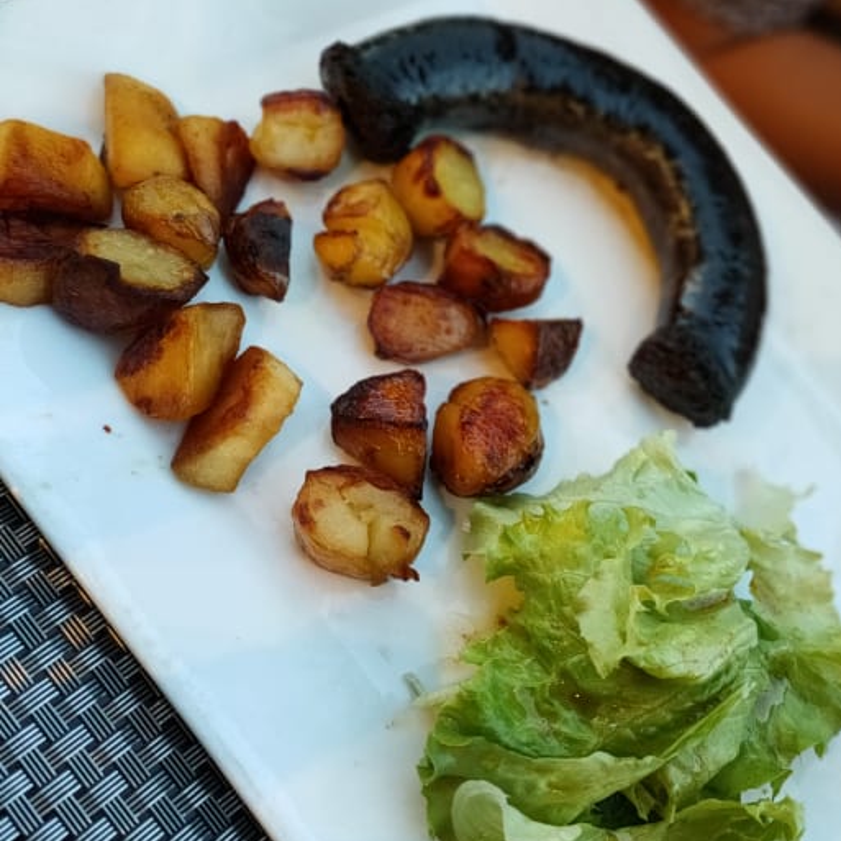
[request] Grasp planning: width of the golden roasted potato at (122, 281)?
A. 2 inches B. 1 inch
[reply] B
[request] depth from camera for the curly lettuce
A. 18 inches B. 10 inches C. 33 inches
[reply] A
